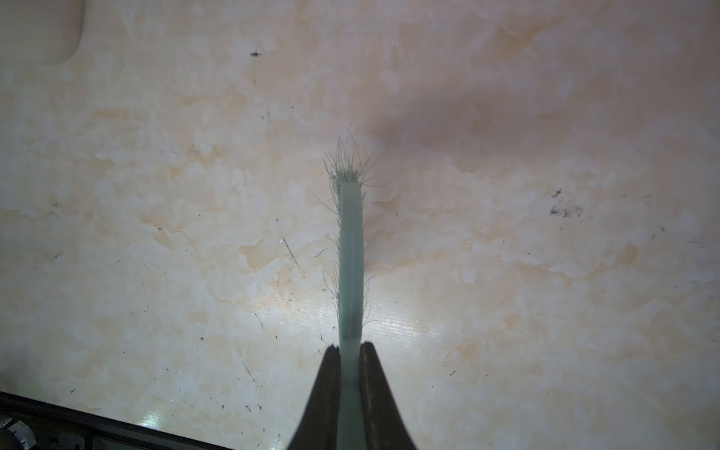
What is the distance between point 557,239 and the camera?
230 millimetres

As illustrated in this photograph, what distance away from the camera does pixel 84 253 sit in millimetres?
300

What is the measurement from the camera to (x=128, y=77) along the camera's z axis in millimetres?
276

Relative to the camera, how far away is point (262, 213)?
266 mm

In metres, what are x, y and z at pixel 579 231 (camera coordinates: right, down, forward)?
(0.207, 0.015, 0.227)

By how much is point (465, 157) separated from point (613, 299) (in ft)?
0.583

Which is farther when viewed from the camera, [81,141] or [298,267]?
[81,141]

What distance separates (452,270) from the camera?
0.801 ft

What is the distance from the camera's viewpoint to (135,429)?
30.8 centimetres

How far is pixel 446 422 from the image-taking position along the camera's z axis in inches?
10.06

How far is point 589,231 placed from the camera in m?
0.226

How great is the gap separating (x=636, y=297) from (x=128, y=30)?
55.7 cm

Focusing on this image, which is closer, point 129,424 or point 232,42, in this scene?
point 232,42

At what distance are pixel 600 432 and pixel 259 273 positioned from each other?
35.8 centimetres

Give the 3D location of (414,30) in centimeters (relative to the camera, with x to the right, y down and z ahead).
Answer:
(6.0, -15.9, 23.4)

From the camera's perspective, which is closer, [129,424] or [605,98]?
[605,98]

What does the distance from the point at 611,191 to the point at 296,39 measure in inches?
12.51

